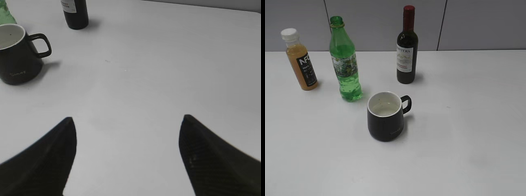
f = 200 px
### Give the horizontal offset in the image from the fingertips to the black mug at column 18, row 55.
194 millimetres left

